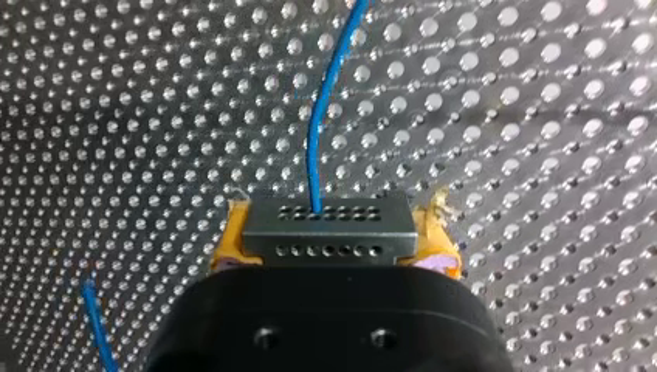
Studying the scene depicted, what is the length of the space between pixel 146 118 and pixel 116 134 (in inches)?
1.32

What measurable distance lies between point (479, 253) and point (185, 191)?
0.710 ft

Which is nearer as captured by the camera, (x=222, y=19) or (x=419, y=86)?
(x=419, y=86)

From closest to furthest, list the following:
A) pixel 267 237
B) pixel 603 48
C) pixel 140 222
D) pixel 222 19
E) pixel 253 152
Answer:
pixel 267 237
pixel 603 48
pixel 222 19
pixel 253 152
pixel 140 222

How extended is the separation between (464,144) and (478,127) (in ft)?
0.041

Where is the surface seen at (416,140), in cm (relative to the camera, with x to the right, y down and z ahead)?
(5.3, -3.1, 27.7)

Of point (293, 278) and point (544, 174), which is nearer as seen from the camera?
point (293, 278)

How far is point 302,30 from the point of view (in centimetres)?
27.7

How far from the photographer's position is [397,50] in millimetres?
263

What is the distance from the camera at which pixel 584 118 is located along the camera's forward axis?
0.795 ft

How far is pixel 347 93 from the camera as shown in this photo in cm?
28.2

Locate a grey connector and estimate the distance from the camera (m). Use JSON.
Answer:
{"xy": [330, 216], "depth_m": 0.121}

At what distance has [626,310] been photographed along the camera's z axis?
26.9 centimetres

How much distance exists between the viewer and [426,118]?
270 mm

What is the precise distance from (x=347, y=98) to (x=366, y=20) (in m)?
0.045

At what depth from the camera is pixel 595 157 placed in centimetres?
24.7

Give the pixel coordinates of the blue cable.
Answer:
(324, 99)

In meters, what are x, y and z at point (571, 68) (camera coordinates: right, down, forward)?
(0.124, -0.062, 0.237)

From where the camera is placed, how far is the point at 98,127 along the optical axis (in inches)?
14.18
